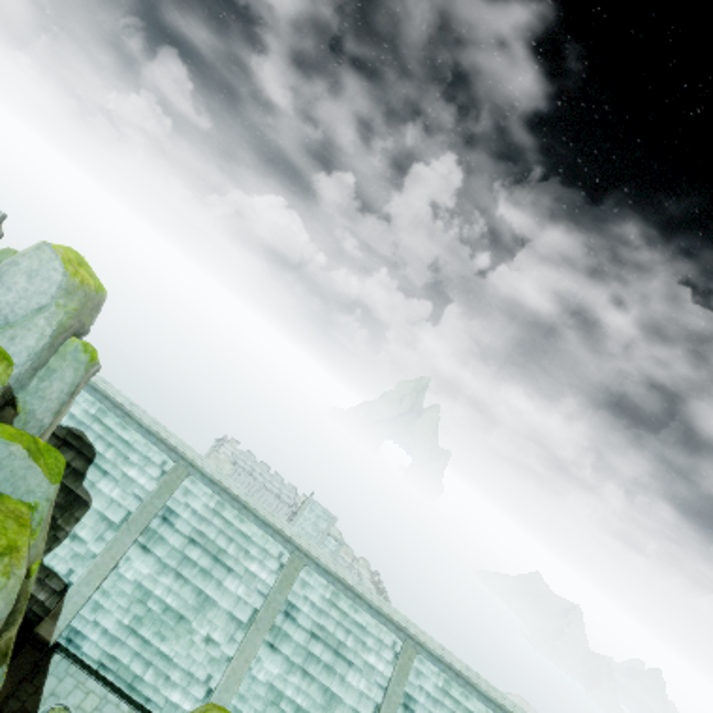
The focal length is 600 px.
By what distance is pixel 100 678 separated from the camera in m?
19.8

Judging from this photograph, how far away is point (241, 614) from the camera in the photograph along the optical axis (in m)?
23.1

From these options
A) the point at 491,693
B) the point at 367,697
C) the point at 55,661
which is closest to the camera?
the point at 55,661

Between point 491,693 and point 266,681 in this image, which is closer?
point 266,681

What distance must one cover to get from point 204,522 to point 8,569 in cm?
1276

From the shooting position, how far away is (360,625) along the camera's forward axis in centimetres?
2523

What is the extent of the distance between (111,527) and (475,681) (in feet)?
53.6

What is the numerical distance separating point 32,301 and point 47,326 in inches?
29.2

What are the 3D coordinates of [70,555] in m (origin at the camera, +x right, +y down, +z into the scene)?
(-9.89, 6.80, 21.10)

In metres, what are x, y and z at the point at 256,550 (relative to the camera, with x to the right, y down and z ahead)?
(-4.03, 7.66, 24.54)

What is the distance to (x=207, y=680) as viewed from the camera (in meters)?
21.5

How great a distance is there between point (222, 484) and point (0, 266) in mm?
12934

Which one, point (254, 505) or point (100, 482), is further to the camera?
point (254, 505)

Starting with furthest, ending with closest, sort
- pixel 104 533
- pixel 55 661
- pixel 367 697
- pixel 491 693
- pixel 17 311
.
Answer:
pixel 491 693, pixel 367 697, pixel 104 533, pixel 55 661, pixel 17 311

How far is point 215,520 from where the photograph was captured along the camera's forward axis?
79.6 feet

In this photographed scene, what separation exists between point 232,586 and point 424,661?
8.85m

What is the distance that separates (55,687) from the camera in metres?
19.9

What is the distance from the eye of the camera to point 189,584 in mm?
22654

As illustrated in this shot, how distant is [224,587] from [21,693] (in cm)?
697

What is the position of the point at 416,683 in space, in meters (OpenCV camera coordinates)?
(2.39, 13.14, 25.26)

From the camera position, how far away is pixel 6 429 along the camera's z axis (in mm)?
12960

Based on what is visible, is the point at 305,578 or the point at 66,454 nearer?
the point at 66,454

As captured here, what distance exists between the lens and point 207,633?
2222cm
